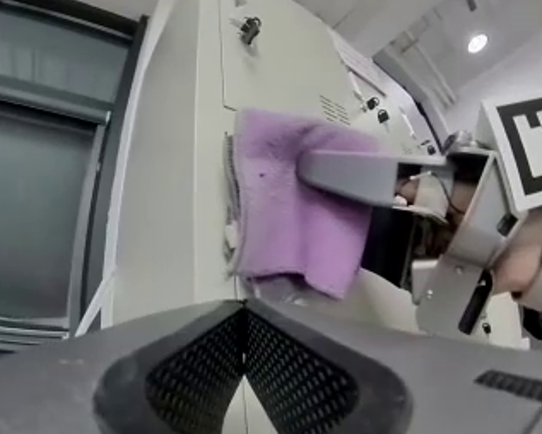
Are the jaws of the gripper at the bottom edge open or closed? They look closed
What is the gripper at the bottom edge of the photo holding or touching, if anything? Nothing that can be seen
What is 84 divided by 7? 84 divided by 7 is 12.
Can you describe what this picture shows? A purple cloth hangs against pale metal cabinets with small locks, with a gripper's dark jaws at the bottom and another metal gripper-like device and part of a hand on the right.
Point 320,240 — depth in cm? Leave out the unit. 19.2
